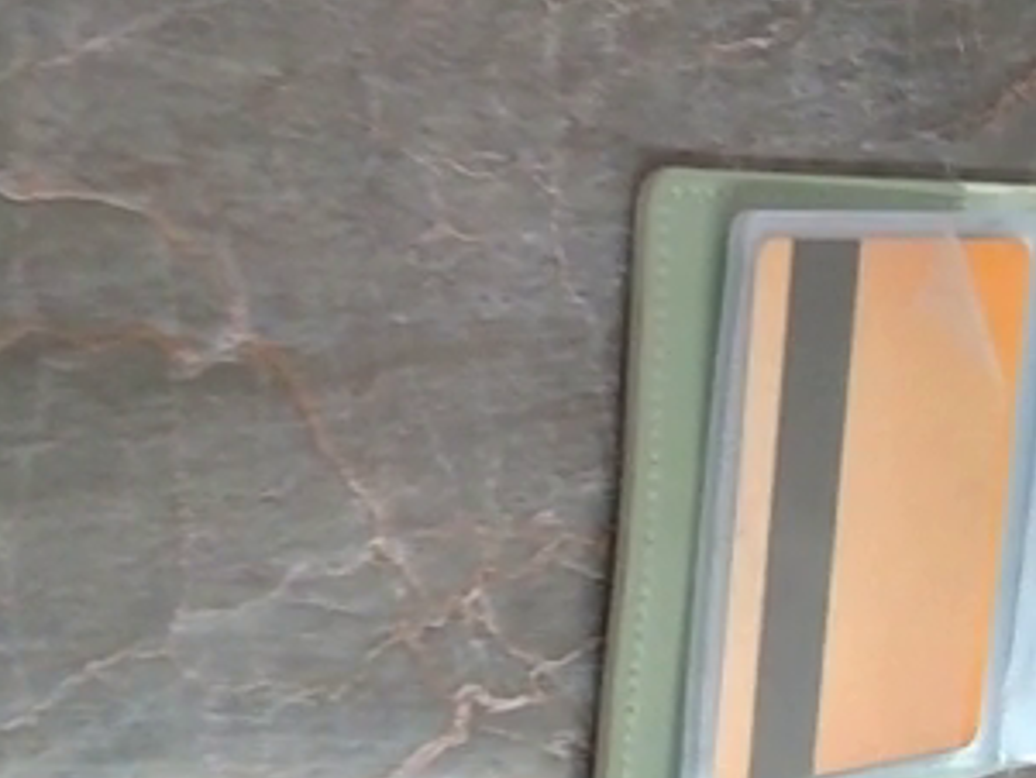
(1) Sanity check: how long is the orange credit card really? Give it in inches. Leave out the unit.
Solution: 3.4
